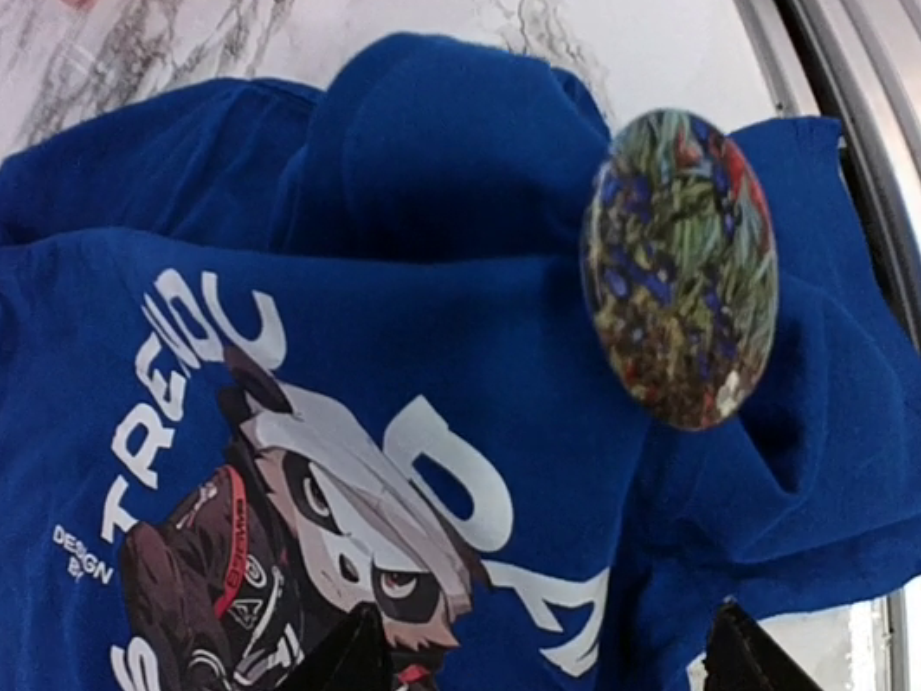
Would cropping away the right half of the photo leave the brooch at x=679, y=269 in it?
no
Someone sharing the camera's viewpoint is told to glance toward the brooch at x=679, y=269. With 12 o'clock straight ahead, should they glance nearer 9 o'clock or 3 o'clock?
3 o'clock
